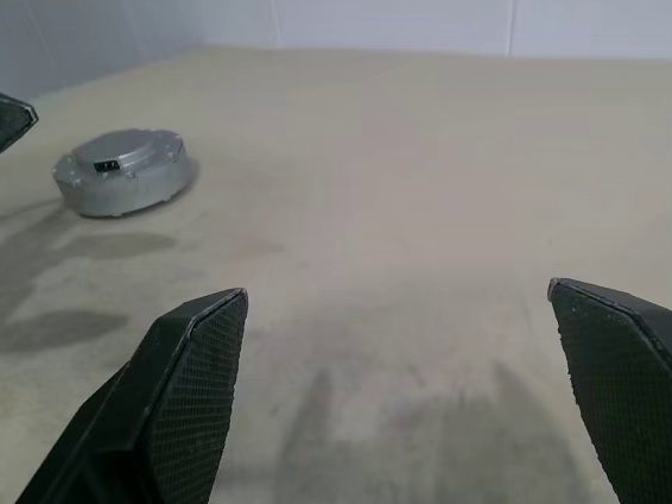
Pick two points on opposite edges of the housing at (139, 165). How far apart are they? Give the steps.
Real size: about 9.0 cm
Opposite edges: (60, 192), (185, 150)
Size in pixels = sqrt((185 - 60)^2 + (192 - 150)^2) = 132 px
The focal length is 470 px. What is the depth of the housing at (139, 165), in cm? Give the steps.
Depth = focal length * real size / size in pixels = 470 * 9.0 / 132 = 32.0 cm
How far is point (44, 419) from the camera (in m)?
0.194
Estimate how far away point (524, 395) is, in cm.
17.4
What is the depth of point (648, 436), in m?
0.069
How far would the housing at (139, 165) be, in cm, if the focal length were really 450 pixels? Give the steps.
Depth = focal length * real size / size in pixels = 450 * 9.0 / 132 = 30.7 cm
